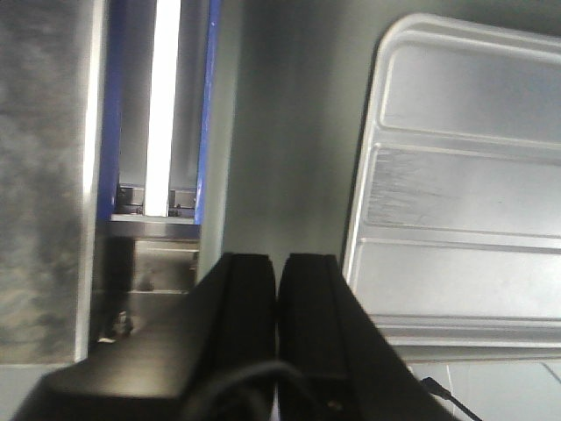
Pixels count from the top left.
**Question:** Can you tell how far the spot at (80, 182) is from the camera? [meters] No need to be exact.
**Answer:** 0.17 meters

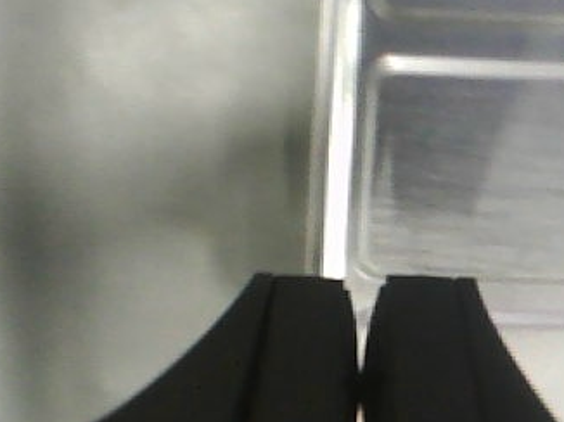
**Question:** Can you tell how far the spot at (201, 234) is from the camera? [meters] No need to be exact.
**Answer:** 0.16 meters

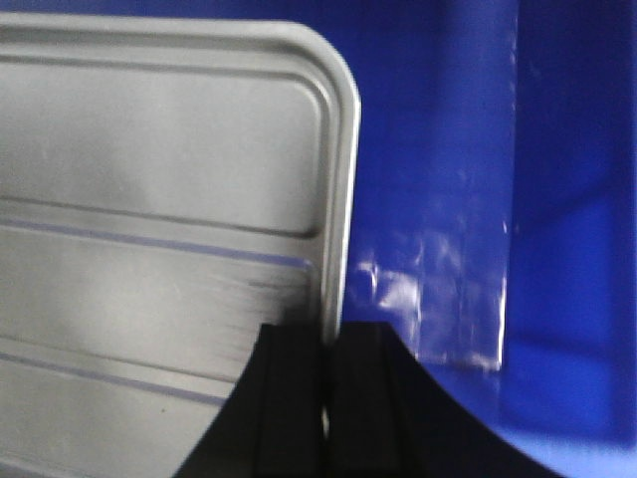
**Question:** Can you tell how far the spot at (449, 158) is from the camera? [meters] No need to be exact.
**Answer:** 0.35 meters

